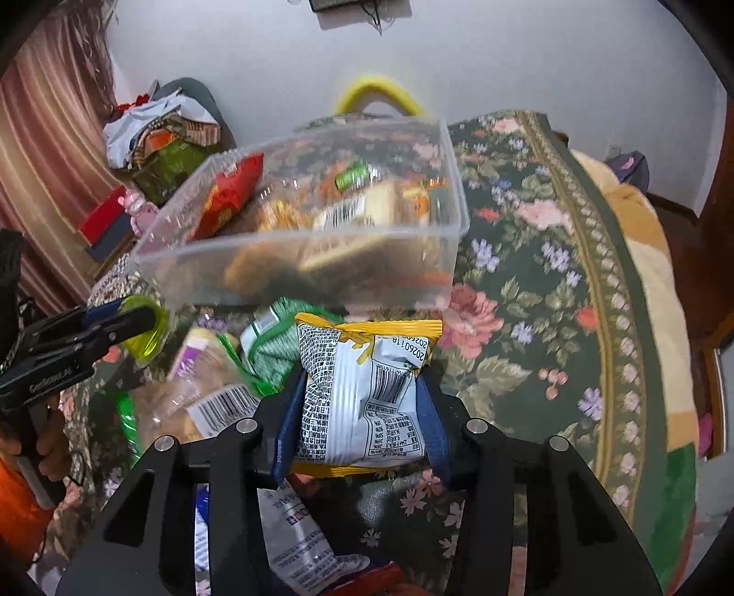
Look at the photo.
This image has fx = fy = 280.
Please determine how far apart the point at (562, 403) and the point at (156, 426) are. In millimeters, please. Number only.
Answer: 207
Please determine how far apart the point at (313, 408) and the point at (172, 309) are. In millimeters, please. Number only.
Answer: 235
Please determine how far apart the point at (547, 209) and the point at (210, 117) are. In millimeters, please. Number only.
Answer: 1646
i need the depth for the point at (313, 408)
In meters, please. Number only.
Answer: 0.092
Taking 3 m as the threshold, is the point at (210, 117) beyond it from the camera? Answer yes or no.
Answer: No.
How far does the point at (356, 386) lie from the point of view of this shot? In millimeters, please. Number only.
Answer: 96
